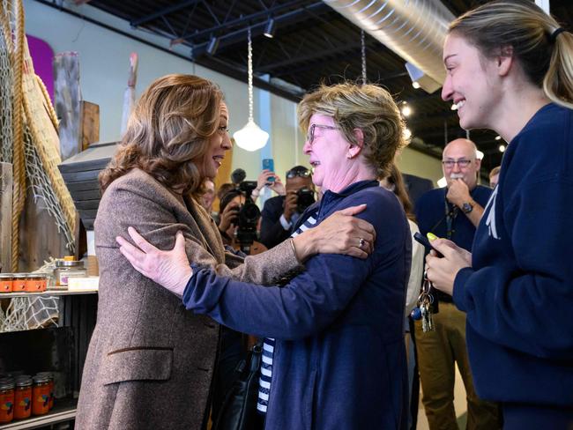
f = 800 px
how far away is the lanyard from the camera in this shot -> That's 474 cm.
